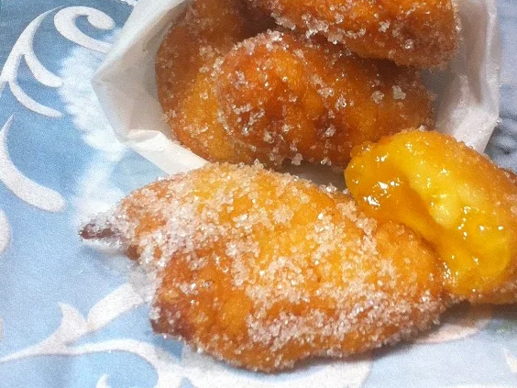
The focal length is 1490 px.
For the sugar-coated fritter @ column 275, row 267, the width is 0.040 metres.
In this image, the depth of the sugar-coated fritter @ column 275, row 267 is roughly 0.305 metres.
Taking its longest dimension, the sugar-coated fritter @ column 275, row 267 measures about 0.075 metres.
